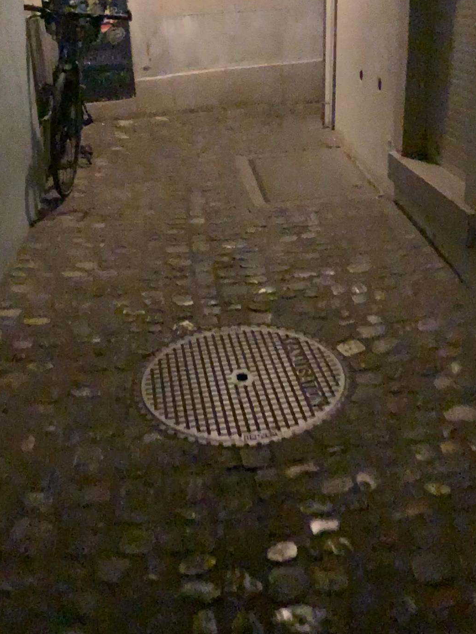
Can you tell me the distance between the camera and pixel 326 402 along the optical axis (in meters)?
2.30

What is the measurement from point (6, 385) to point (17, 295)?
2.15ft

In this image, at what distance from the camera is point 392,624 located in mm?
1539

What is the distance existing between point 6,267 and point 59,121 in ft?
4.66

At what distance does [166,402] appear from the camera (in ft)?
7.67

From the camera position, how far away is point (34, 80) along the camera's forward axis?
3961 mm

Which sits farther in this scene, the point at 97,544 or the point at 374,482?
the point at 374,482

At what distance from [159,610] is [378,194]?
2.87 m

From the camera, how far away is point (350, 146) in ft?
15.3

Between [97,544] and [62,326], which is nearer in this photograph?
[97,544]

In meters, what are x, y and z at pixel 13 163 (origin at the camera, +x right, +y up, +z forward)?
(-1.02, 0.70, 3.35)

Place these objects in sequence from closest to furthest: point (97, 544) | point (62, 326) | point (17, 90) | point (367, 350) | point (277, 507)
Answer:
point (97, 544) < point (277, 507) < point (367, 350) < point (62, 326) < point (17, 90)

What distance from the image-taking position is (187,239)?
354 centimetres

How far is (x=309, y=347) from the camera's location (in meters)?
2.61

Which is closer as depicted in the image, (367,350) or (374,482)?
(374,482)

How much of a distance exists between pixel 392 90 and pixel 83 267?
6.16 ft

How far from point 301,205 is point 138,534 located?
2449mm

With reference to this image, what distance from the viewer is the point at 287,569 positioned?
5.55 ft

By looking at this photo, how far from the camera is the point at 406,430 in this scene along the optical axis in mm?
2137

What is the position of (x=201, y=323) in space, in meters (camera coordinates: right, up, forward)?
(-0.14, -0.02, 2.80)

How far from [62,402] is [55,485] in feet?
1.33

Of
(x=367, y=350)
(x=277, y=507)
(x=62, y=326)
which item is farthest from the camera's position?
(x=62, y=326)

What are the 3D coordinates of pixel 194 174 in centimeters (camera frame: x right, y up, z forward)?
(-27, 87, 447)
